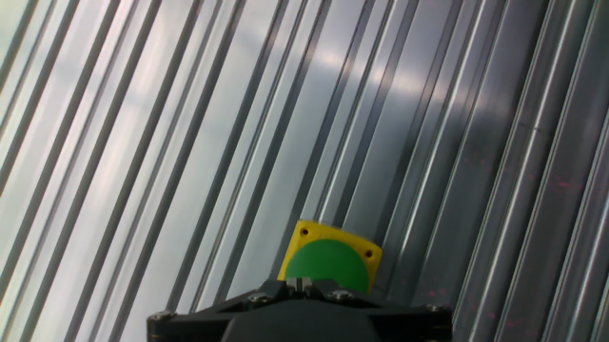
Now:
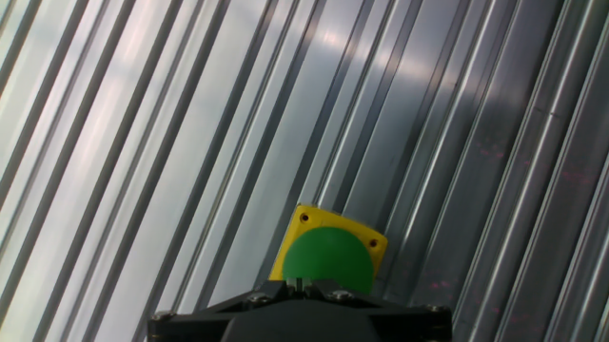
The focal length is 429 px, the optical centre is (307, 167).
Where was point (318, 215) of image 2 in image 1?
[317, 229]
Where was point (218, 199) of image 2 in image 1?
[226, 217]
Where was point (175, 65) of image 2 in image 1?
[185, 95]
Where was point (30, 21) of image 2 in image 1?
[53, 60]
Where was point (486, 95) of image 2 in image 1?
[473, 113]
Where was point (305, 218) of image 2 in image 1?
[305, 232]
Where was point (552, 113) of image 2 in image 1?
[536, 128]
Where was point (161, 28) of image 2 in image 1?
[171, 63]
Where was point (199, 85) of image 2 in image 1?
[207, 113]
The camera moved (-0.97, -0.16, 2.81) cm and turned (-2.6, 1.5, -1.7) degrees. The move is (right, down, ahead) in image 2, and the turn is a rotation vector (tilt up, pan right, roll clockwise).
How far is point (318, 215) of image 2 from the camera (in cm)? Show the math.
In image 1: (317, 229)
Lens distortion: small
Corrected for the turn = (317, 229) rotated by (2.6, -1.5, 1.7) degrees = (304, 209)
Parallax in x = 304 - 318 = -14 px
Pixels from centre = 304 - 307 = -3 px
Depth = (focal length * move right - pixels from centre * move ahead) / parallax = (429 * (-0.97) - (-3) * 2.81) / (-14) = (-416.13 - (-8.43)) / (-14) = -407.7 / (-14) = 29.1 cm
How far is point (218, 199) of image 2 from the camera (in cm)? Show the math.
In image 1: (226, 217)
Lens distortion: small
Corrected for the turn = (226, 217) rotated by (2.6, -1.5, 1.7) degrees = (214, 195)
Parallax in x = 214 - 218 = -4 px, too small to triangulate
Depth by eye: about 37.0 cm
